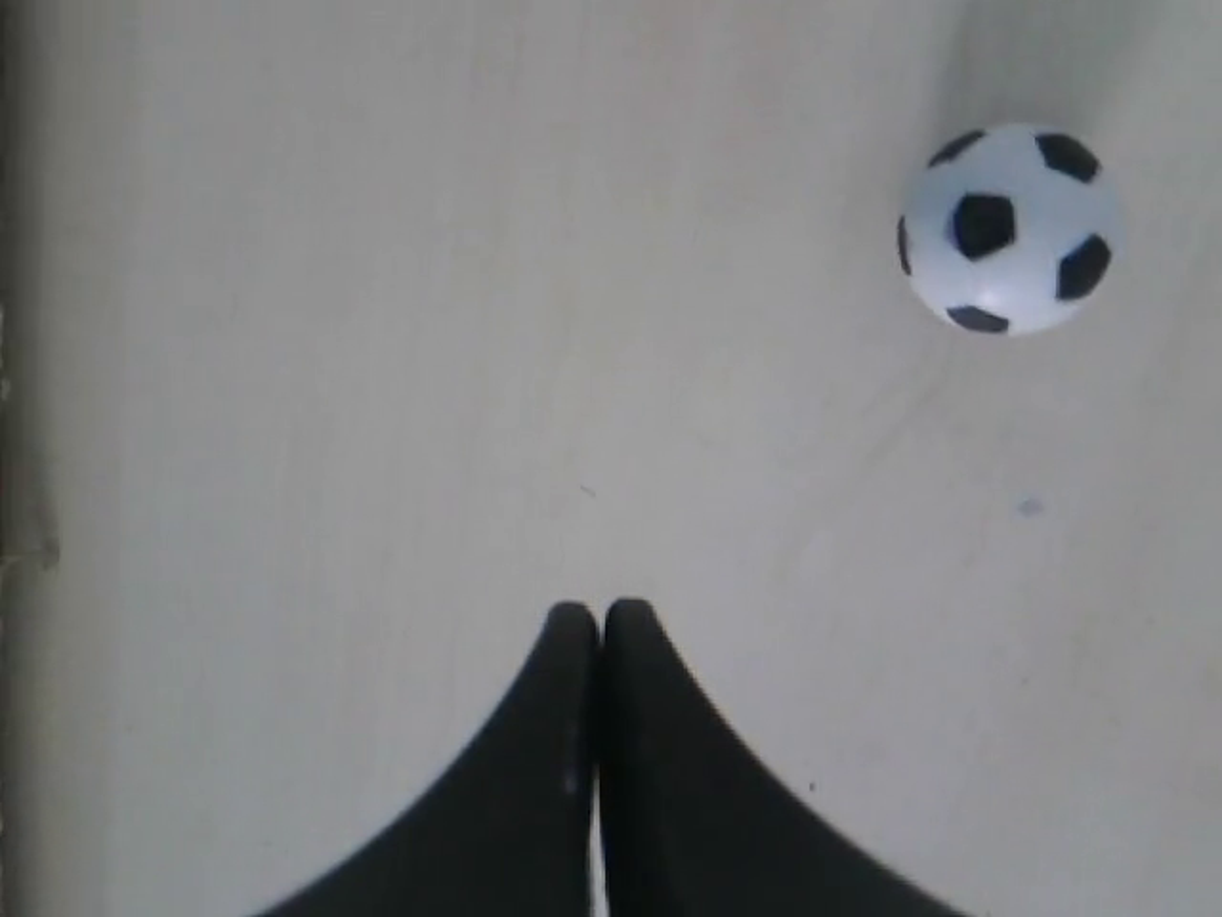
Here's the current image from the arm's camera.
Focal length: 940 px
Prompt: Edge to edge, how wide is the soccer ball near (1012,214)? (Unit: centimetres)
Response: Best guess: 3.2 centimetres.

